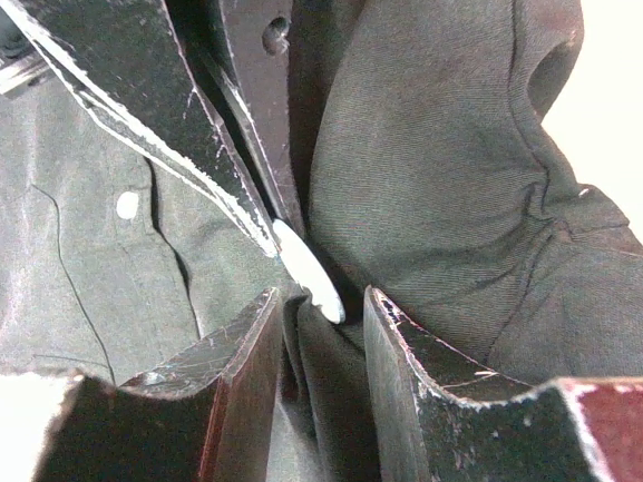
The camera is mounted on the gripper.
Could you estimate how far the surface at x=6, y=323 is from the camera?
Estimated at 25.5 cm.
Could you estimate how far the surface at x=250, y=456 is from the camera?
Estimated at 8.9 cm.
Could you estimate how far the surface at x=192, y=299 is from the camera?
Estimated at 19.8 cm.
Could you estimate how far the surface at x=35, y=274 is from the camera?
Estimated at 23.7 cm.
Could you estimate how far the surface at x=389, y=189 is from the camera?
Estimated at 13.7 cm.
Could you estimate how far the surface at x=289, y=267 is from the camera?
Estimated at 15.8 cm.
